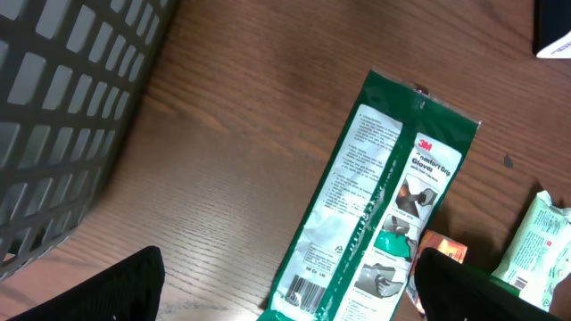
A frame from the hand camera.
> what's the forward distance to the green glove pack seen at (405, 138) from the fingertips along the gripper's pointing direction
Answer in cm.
about 22.0cm
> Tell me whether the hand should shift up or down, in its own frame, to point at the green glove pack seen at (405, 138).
down
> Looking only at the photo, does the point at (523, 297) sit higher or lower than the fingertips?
lower
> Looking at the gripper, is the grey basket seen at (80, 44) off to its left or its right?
left
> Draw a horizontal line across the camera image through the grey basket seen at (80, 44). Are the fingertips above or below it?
below
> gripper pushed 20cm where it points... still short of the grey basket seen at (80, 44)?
no
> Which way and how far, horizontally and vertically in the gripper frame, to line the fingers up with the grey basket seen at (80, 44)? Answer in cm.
12.0cm to the left and 6.0cm up
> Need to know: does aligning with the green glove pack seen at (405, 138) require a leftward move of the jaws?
no
